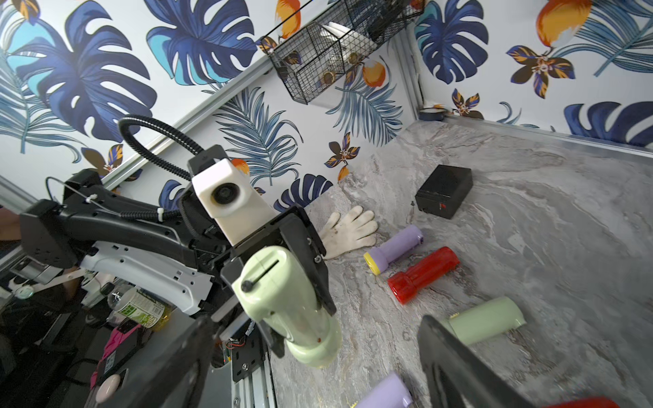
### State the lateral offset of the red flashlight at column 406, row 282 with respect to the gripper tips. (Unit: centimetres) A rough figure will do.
right 15 centimetres

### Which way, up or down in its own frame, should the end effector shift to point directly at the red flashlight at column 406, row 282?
down

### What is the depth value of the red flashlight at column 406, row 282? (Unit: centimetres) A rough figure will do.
39 centimetres

